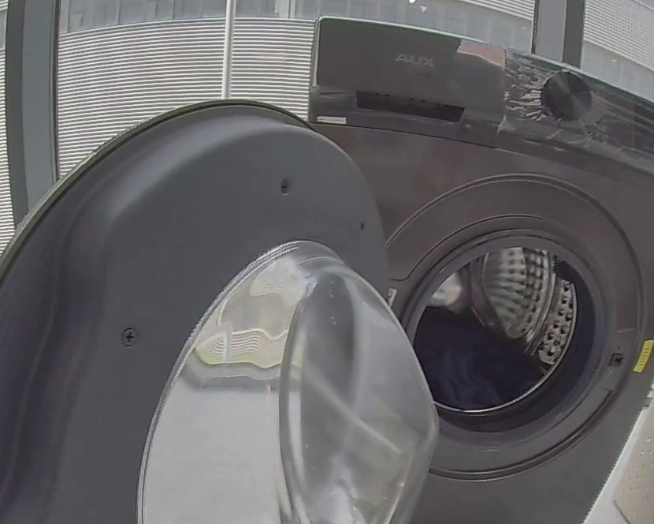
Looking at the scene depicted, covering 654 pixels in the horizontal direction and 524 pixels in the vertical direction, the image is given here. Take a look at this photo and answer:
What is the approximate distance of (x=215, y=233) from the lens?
19.3 cm

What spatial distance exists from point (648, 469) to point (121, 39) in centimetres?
178.1

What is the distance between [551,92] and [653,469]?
85.0cm

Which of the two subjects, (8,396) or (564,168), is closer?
(8,396)

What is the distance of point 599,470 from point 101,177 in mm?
808

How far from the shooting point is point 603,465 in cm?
57.7

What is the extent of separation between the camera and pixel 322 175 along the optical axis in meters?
0.28

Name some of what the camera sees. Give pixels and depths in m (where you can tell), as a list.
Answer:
- drum (496, 338)
- open door (165, 401): 0.173 m

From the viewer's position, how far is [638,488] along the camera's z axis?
73.8 cm

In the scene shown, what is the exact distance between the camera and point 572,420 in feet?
1.83

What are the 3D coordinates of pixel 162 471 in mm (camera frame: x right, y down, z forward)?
(-79, 95, 167)

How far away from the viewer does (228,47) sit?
1.14m

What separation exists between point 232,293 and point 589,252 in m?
0.50

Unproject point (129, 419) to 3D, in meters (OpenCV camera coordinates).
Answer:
(-0.084, 0.063, 0.152)

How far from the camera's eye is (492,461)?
569 millimetres

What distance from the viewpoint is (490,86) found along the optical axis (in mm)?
452

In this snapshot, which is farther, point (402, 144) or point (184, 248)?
point (402, 144)

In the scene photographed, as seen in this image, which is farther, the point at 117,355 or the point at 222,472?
the point at 222,472
